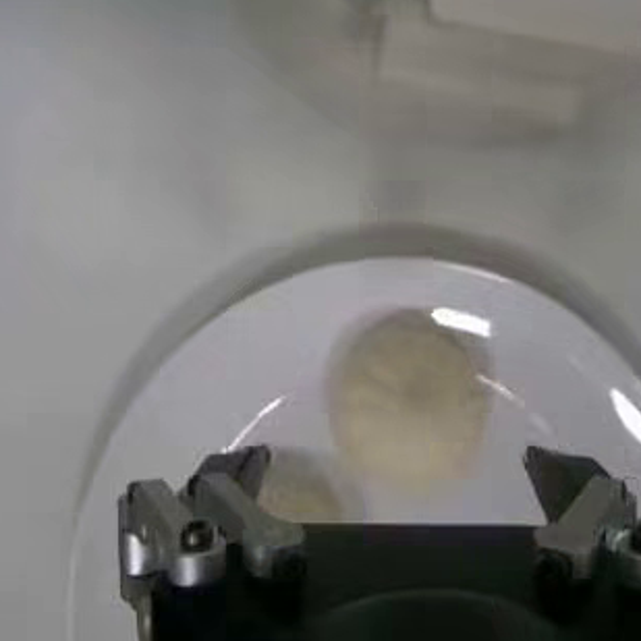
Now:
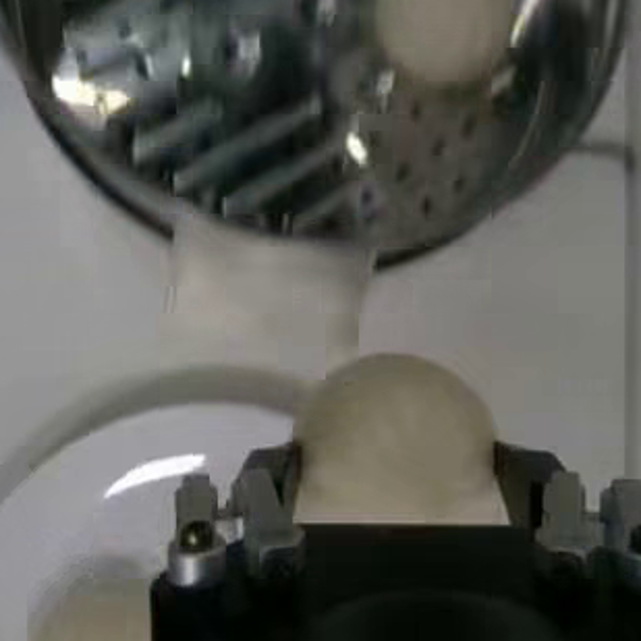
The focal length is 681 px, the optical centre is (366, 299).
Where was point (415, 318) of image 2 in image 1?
[640, 160]
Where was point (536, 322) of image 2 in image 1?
out of view
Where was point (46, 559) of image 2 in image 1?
[208, 449]
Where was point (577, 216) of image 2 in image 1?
out of view
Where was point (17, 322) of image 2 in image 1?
[160, 167]
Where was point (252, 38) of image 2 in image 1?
out of view
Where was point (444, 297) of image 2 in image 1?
out of view
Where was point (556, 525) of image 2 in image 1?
on the gripper
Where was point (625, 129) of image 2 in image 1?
out of view
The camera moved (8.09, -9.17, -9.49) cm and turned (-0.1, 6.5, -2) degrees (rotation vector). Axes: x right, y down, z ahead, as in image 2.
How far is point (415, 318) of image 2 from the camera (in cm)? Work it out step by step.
Same point in image 1: (640, 160)
Lens distortion: small
Corrected for the turn = (640, 160) rotated by (0.1, -6.5, 2) degrees = (558, 172)
Shift in y = 172 - 318 = -146 px
Pixels from centre = 172 - 299 = -127 px
Depth = (focal length × move down - pixels from centre × move ahead) / shift = (681 × (-9.17) - (-127) × (-9.49)) / (-146) = (-6244.77 - 1205.23) / (-146) = -7450 / (-146) = 51.0 cm
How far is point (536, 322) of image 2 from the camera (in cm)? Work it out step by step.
Same point in image 1: out of view, so can't triangulate
Estimated depth ≈ 53.2 cm
